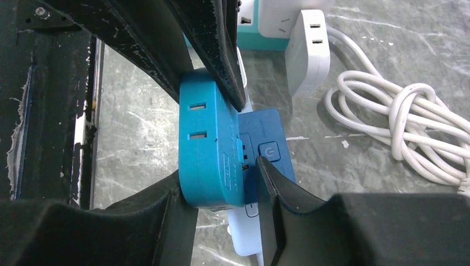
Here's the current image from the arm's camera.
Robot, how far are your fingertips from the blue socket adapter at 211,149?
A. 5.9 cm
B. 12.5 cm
A. 5.9 cm
